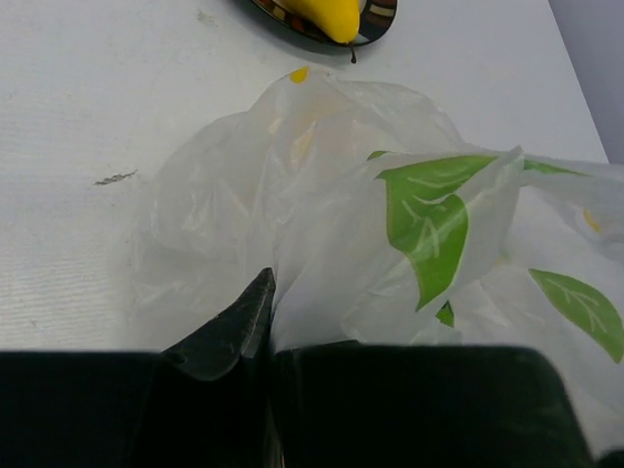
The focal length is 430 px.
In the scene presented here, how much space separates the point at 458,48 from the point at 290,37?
248 millimetres

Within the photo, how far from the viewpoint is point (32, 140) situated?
0.267 meters

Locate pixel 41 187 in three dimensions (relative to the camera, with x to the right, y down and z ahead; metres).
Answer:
(-0.168, -0.029, 0.261)

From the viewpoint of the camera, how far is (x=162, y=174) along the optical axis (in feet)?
0.989

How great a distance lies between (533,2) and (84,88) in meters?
0.705

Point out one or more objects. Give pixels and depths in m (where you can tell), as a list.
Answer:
- plastic bag [314, 179]
- dark-rimmed plate [382, 7]: 0.462 m

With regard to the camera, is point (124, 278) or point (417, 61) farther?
point (417, 61)

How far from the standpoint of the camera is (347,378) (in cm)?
3.2

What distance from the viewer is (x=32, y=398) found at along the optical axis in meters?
0.031

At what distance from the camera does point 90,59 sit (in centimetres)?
30.2

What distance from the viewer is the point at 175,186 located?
0.951 ft

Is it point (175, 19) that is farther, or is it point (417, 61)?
point (417, 61)

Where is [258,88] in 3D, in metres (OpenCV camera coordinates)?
(-0.046, -0.125, 0.369)

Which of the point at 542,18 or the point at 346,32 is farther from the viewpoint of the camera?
the point at 542,18

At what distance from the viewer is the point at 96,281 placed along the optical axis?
26.2 centimetres

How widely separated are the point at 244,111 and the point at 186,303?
0.170m

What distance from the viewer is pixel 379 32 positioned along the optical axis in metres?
0.444

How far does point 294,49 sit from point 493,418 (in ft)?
1.367
